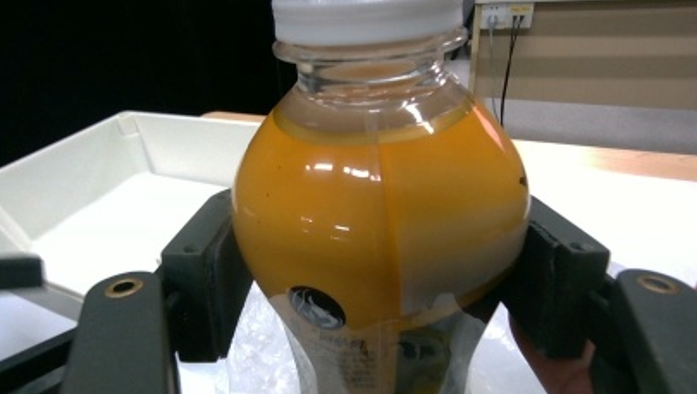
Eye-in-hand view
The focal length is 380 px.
Query: Which is further off, the bottle @ x=379, y=219 or the surface at x=573, y=164? Answer in a sentence.
Result: Looking at the bottle @ x=379, y=219 and the surface at x=573, y=164, the one further back is the surface at x=573, y=164.
Query: Estimate the true distance between the surface at x=639, y=181 and the bottle @ x=379, y=219. Answer in a sentence.
Result: The direct distance between the surface at x=639, y=181 and the bottle @ x=379, y=219 works out to 43.2 cm.
Query: Camera-to-surface at x=604, y=358 range? Answer in a sentence.
Result: Seen from the camera, the surface at x=604, y=358 lies at a depth of 6.8 cm.
